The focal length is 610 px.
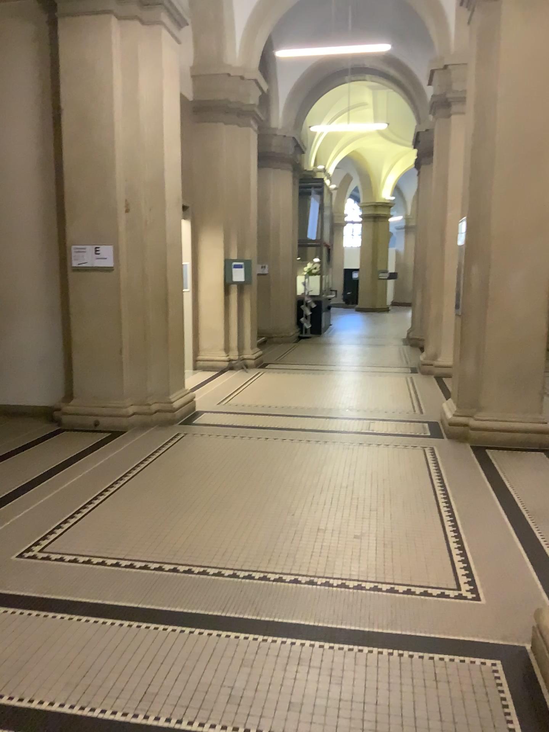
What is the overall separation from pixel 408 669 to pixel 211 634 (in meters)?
0.81

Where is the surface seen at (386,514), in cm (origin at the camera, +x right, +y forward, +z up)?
(71, 386, -99)

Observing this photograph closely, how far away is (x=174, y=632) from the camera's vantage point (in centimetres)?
258

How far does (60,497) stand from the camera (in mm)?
4070

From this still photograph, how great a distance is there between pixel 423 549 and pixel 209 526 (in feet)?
4.12

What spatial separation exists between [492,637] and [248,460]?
8.71 ft

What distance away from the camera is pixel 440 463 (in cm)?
483

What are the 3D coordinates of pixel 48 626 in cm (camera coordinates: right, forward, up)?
(-98, 264, -117)

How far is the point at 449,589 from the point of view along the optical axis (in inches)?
116

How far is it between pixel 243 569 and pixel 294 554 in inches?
12.5

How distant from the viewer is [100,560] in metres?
3.19

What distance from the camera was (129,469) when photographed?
15.4 ft

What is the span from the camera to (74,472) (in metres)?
4.57

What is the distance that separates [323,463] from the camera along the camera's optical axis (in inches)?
191

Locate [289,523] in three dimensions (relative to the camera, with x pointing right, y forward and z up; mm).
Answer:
(95, 3723, -1012)

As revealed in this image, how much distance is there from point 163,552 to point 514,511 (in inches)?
88.2

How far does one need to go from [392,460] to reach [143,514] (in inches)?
82.3

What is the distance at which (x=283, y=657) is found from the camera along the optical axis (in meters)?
2.41
